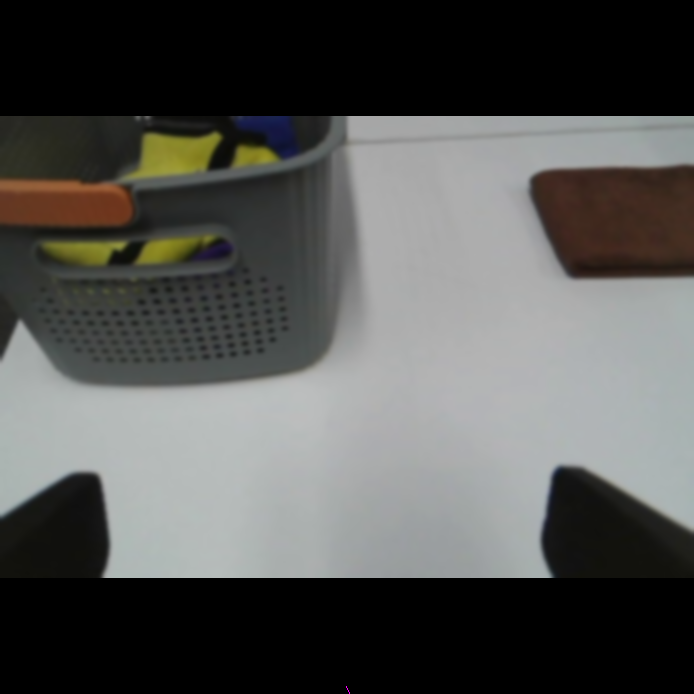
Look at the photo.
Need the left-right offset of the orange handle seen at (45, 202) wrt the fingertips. 14.0cm left.
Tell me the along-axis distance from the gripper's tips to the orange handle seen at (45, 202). 20.4cm.
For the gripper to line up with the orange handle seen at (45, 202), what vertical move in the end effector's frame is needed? 4.4cm up.
